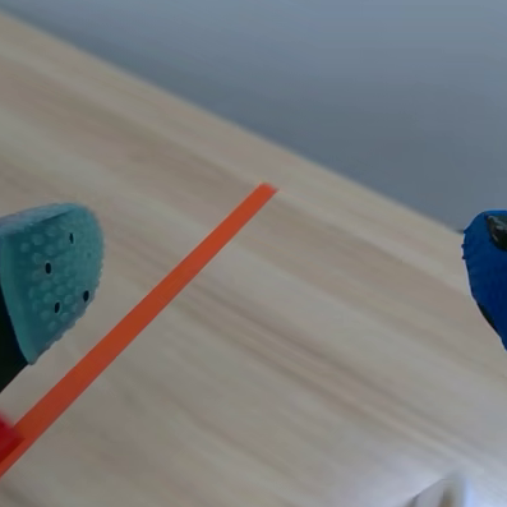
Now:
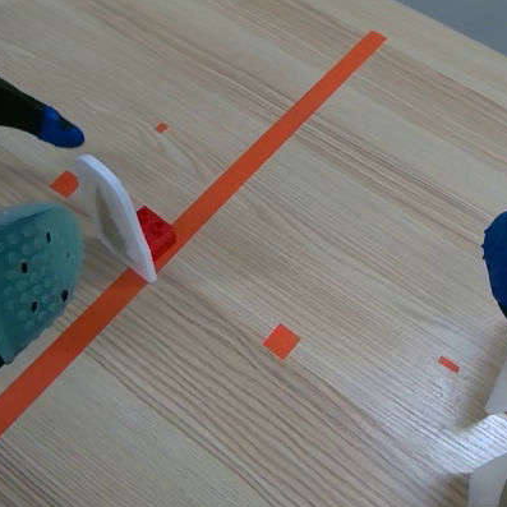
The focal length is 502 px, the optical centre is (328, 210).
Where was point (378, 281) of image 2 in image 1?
[256, 470]
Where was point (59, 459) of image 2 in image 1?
out of view
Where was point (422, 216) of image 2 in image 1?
[307, 386]
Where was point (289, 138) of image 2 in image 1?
[167, 306]
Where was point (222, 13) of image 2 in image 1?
[109, 170]
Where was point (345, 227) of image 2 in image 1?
[221, 407]
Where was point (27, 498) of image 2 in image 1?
out of view
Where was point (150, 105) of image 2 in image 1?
hidden
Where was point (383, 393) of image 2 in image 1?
out of view
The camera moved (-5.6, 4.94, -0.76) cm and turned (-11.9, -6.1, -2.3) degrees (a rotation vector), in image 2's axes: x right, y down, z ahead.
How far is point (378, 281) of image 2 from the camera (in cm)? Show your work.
Match in image 1: (256, 470)
Lens distortion: small
Corrected for the turn = (256, 470) rotated by (11.9, 6.1, 2.3) degrees = (306, 345)
Disparity in x = 306 - 378 = -72 px
Pixels from centre = 306 - 328 = -22 px
Depth = (focal length · move right - pixels from centre · move ahead) / disparity = (502 · (-5.6) - (-22) · (-0.76)) / (-72) = (-2811.2 - 16.72) / (-72) = -2827.92 / (-72) = 39.3 cm
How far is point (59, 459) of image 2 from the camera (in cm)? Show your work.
Match in image 1: out of view, so can't triangulate
Estimated depth ≈ 30.1 cm
